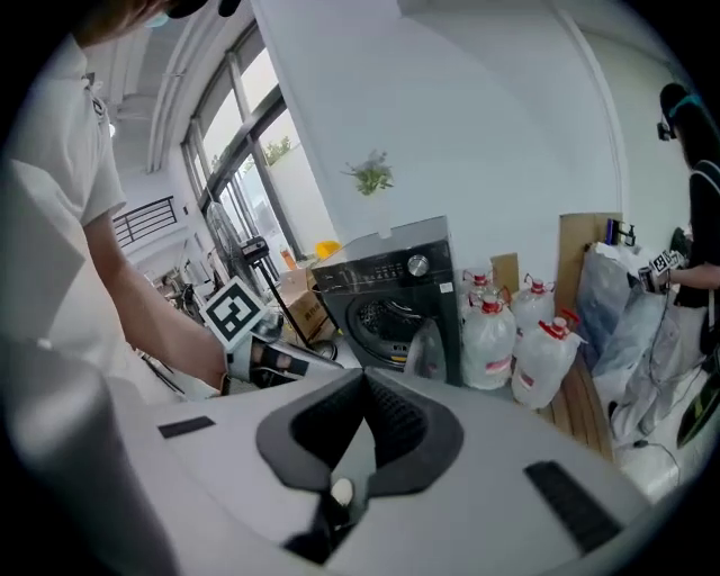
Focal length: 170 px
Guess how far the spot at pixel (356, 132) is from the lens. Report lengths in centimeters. Close to 96.0 cm.
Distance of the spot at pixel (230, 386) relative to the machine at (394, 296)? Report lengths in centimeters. I get 54.0 cm.
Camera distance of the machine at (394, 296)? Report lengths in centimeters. Roughly 61.3 cm from the viewpoint.
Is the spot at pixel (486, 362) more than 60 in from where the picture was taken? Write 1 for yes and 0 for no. 0
